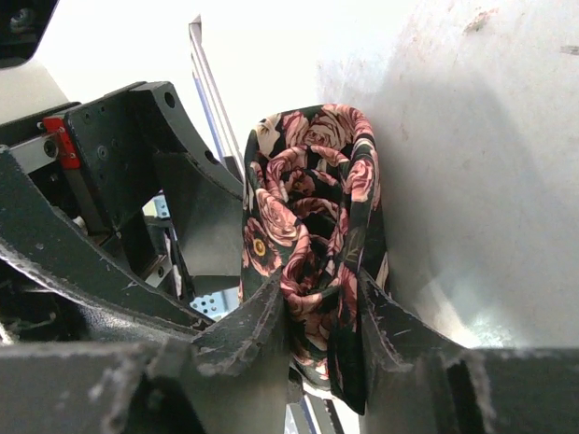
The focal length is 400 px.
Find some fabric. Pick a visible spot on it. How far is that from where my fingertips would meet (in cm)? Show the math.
Where the fingertips would meet: at (319, 273), depth ~ 14.9 cm
Fabric: at (328, 207), depth ~ 14.9 cm
Ahead = object depth - fingertip depth = 14.9 - 14.9 = 0.0 cm
Right of the fingertips ~ 0.3 cm
Down from the fingertips ~ -2.4 cm
Total distance = sqrt(ahead**2 + right**2 + down**2) = sqrt(0.0**2 + 0.3**2 + (-2.4)**2) = 2.4 cm
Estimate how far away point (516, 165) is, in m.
0.098
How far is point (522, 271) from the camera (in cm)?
10.3
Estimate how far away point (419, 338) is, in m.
0.080
